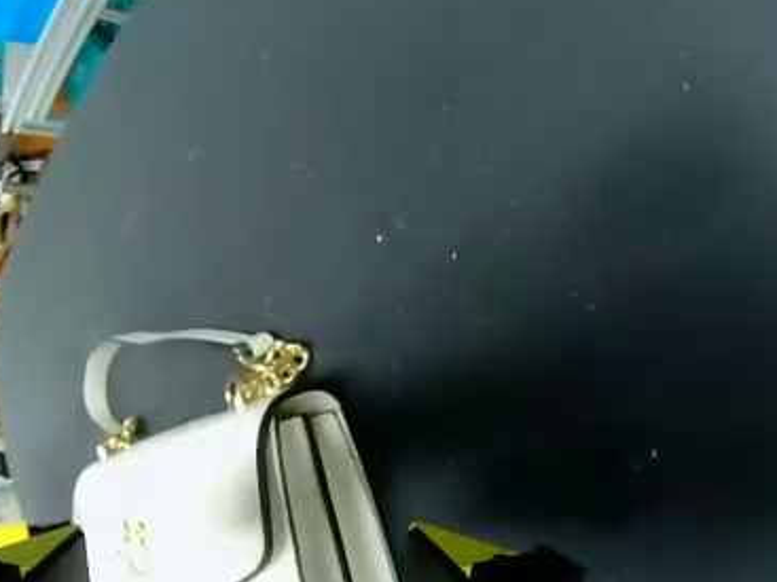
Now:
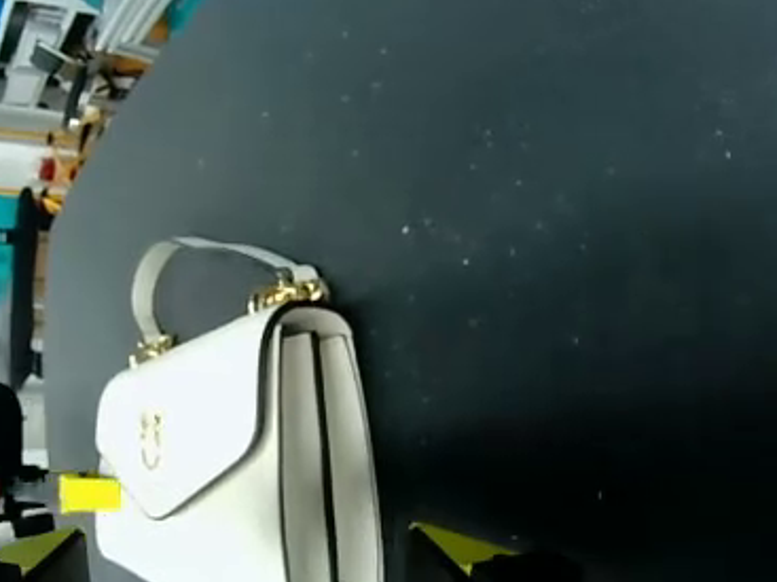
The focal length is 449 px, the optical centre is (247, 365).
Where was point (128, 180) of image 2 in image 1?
[58, 257]
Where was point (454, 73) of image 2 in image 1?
[389, 67]
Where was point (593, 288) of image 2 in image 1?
[590, 249]
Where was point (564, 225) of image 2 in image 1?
[544, 193]
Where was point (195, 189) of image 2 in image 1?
[133, 250]
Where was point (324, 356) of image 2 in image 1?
moved
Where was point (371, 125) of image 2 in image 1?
[313, 140]
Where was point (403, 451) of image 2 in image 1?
[429, 471]
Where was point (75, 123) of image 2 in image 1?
out of view
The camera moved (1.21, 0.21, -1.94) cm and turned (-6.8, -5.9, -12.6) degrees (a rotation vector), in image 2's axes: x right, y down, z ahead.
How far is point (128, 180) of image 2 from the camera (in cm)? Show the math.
In image 1: (58, 257)
Lens distortion: too large to triangulate
Estimated depth ≈ 42.3 cm
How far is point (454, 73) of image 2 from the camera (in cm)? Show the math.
In image 1: (389, 67)
Lens distortion: too large to triangulate
Estimated depth ≈ 14.0 cm
